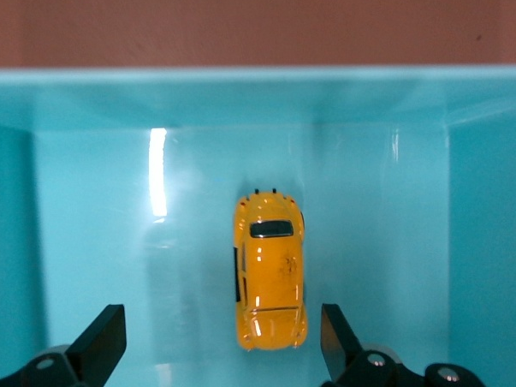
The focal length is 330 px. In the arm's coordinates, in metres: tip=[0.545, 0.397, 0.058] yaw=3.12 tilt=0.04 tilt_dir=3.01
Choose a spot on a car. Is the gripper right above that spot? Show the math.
Car: at (269, 271)
Spot straight below the gripper: (226, 265)
Gap right in the image: about 0.026 m
Gap up in the image: about 0.010 m
Image right, in the arm's axes = (cos(yaw), sin(yaw)) = (cos(3.12), sin(3.12)) = (-1.000, 0.022)
Image up, in the arm's axes = (-sin(yaw), cos(yaw)) = (-0.022, -1.000)
Move = gap right * image right + gap up * image up = 0.026 * (-1.000, 0.022) + 0.010 * (-0.022, -1.000) = (-0.026, -0.009) m
Goal = tip + move = (0.545, 0.397) + (-0.026, -0.009) = (0.519, 0.388) m
Length of the move = sqrt((-0.026)^2 + (-0.009)^2) = 0.028 m
Lined up (within 0.02 m)? 0.028 >= 0.02, so no
